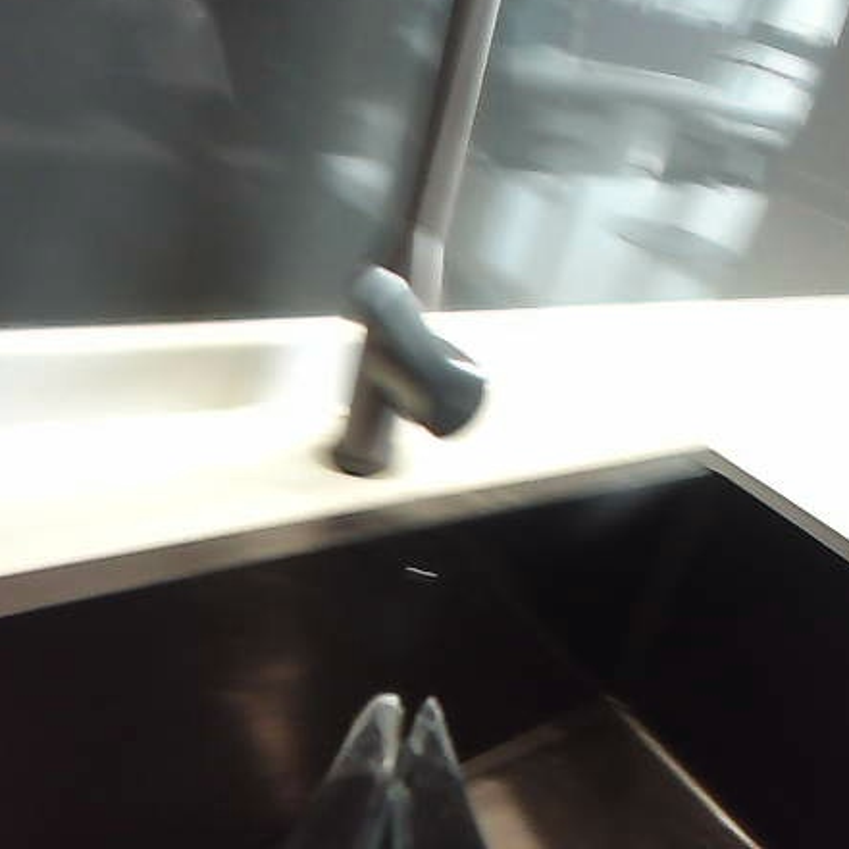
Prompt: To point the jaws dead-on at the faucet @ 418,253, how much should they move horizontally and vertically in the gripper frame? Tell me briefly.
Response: It's 3.2 centimetres to the left and 7.7 centimetres down.

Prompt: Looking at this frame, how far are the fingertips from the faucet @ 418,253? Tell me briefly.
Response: Something like 37.2 centimetres.

